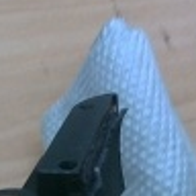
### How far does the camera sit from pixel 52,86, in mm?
214 millimeters

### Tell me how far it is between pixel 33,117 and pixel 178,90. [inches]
2.7 inches

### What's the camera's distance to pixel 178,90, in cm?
20.8 centimeters

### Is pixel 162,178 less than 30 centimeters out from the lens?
Yes

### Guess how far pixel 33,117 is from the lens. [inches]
8.0 inches

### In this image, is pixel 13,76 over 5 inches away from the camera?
Yes

